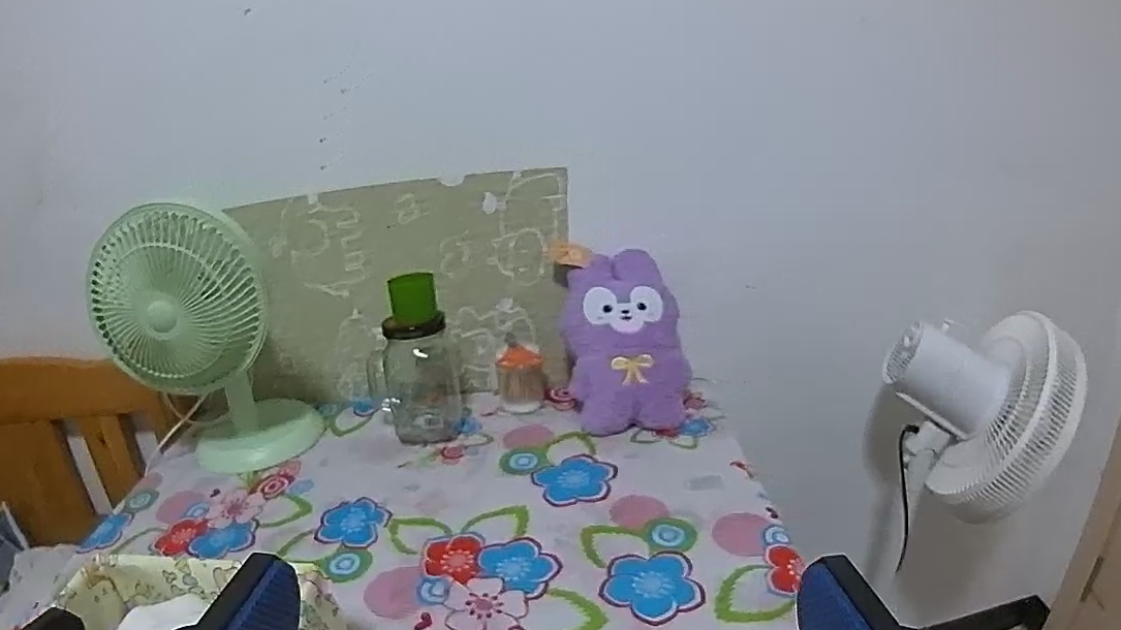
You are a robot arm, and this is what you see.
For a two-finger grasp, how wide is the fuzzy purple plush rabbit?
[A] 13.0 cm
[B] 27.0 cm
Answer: A
